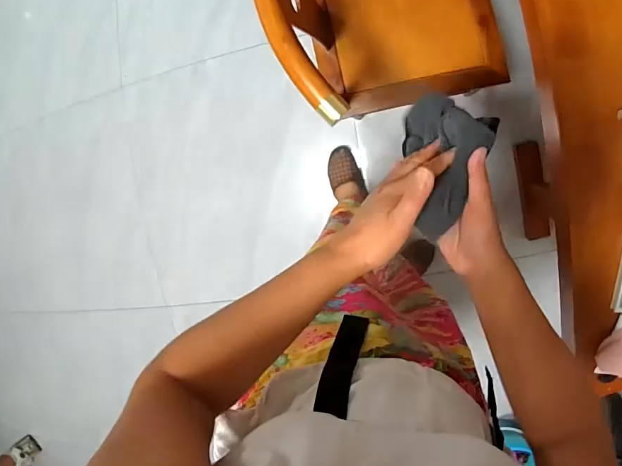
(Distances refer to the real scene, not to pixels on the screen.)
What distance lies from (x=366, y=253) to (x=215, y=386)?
187 millimetres

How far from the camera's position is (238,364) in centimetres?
38.9

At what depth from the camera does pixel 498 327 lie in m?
0.398

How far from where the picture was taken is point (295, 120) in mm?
1261

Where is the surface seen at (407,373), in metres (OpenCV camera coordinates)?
(0.094, 0.148, 0.429)

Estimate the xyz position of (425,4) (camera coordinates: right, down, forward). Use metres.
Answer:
(0.219, -0.461, 0.766)

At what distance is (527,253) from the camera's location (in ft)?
4.132

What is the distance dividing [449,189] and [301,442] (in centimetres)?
27.5

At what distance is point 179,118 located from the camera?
1332 mm

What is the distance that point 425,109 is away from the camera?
1.574 feet

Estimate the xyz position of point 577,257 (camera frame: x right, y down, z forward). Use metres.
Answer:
(0.381, 0.045, 0.544)

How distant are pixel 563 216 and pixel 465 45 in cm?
41.9

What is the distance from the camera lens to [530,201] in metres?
1.168

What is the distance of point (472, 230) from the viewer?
41.1 cm

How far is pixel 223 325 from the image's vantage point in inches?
15.39
